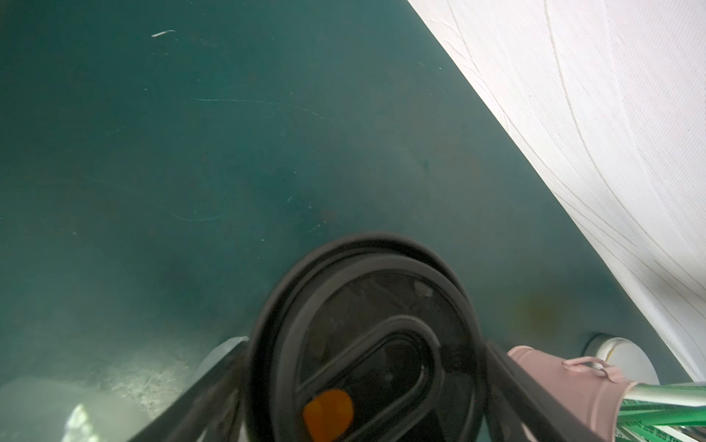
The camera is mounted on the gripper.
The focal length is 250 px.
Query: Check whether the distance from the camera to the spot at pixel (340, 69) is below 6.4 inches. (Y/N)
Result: N
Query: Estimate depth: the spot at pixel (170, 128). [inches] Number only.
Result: 9.2
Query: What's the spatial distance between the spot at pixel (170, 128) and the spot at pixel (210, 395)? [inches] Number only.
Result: 9.5
